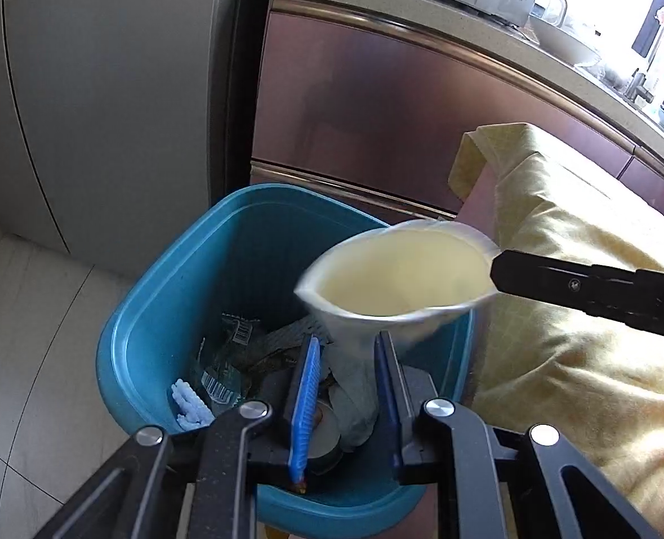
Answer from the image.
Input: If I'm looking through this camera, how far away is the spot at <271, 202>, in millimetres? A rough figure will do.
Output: 252 millimetres
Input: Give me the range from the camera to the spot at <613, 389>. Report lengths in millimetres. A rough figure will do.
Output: 129 millimetres
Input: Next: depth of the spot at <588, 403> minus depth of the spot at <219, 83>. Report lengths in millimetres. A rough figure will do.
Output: -347 millimetres
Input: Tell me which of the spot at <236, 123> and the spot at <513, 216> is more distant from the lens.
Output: The spot at <236, 123>
